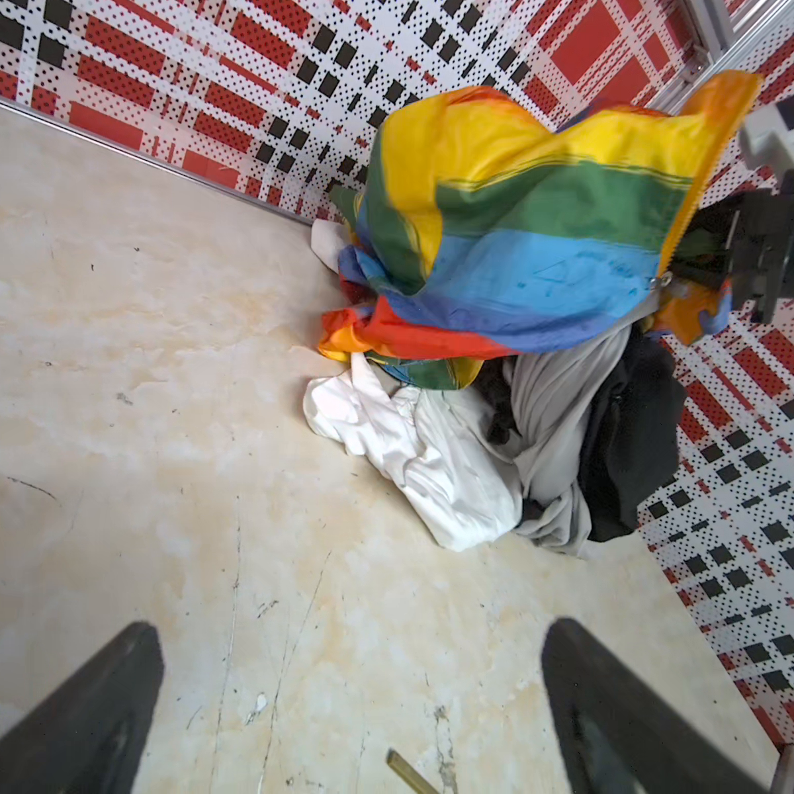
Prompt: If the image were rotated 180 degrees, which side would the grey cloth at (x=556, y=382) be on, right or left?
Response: left

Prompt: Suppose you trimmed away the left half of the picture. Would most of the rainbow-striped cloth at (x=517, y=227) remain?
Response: yes

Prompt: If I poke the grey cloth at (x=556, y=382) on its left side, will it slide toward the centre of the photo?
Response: no

